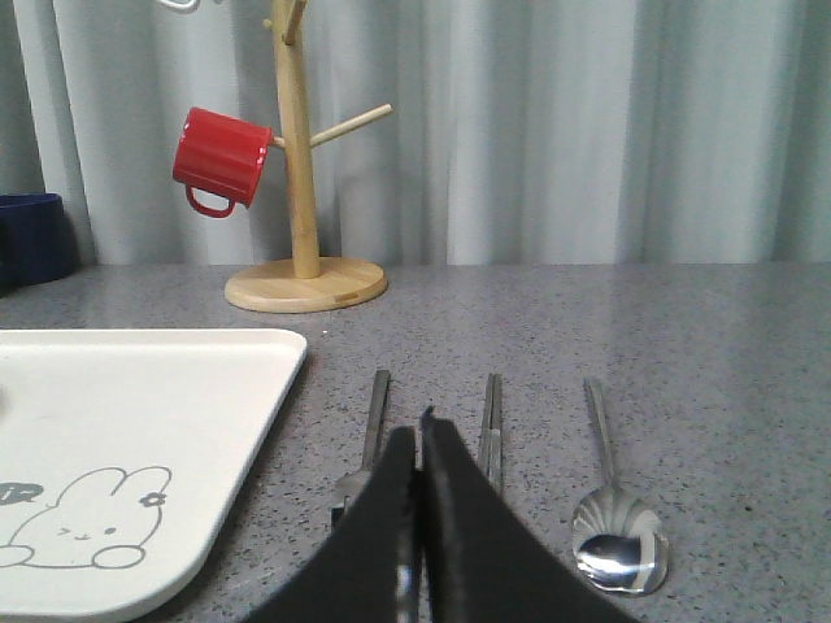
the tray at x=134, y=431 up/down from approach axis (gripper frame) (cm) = down by 12.3
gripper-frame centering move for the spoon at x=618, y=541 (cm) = right by 7.8, down by 10.9
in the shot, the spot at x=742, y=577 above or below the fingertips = below
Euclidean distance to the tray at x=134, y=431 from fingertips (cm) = 28.8
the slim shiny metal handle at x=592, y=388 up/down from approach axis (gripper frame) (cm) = down by 11.9
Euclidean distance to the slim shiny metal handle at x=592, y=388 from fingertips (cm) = 29.6
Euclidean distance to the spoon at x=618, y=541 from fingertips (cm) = 17.1
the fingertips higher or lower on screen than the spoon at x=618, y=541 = higher
